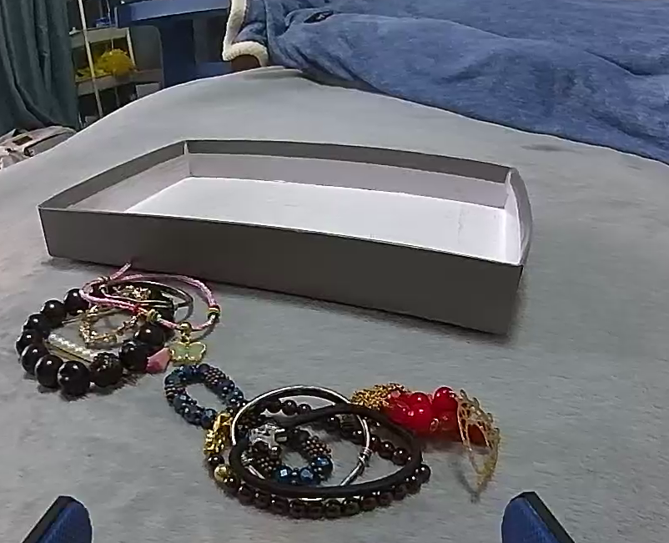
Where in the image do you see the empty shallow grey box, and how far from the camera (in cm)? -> <298, 253>, 25.0 cm
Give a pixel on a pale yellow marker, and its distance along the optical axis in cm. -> Pale yellow marker not found
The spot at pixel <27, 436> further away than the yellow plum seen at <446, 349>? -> Not in frame
